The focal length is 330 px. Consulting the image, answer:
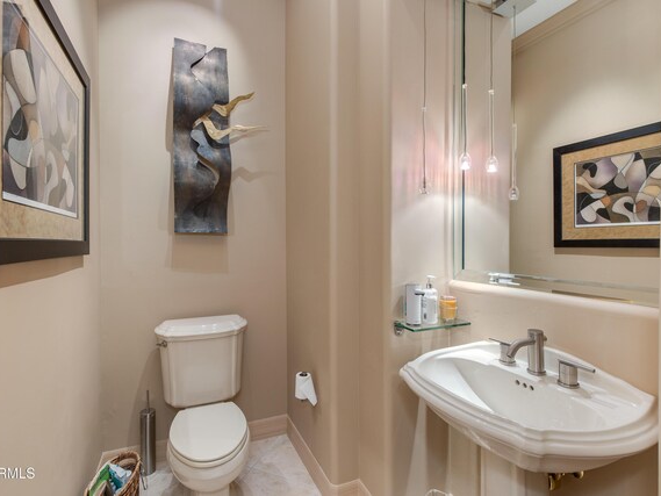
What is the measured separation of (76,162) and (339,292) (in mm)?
1235

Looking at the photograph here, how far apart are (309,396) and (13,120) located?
1546 mm

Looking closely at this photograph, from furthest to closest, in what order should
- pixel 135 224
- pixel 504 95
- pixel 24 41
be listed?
pixel 135 224 > pixel 504 95 > pixel 24 41

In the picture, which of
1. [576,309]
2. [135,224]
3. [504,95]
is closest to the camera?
[576,309]

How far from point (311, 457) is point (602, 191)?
1.78 m

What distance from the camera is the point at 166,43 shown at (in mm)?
1922

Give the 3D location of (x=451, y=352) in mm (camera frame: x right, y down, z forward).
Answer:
(465, 404, 1283)

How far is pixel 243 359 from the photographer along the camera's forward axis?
210 centimetres

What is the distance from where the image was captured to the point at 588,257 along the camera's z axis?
108 centimetres

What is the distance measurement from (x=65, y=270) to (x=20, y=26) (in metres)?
0.79

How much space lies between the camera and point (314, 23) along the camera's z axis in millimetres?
1727

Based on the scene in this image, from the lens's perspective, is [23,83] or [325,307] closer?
[23,83]

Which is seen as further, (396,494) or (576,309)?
(396,494)

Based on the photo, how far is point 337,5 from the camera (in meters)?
1.51

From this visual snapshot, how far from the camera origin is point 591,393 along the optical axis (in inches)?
37.1

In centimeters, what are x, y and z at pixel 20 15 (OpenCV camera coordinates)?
(-79, -59, 82)

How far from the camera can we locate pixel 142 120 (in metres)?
1.87

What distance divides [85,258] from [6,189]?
83 centimetres

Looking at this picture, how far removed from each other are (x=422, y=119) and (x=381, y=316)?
2.86 ft

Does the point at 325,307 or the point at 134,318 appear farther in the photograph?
the point at 134,318

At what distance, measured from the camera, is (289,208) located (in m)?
2.12

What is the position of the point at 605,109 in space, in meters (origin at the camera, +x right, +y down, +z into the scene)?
(0.85, -0.43, 1.03)

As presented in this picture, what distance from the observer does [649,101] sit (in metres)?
0.93
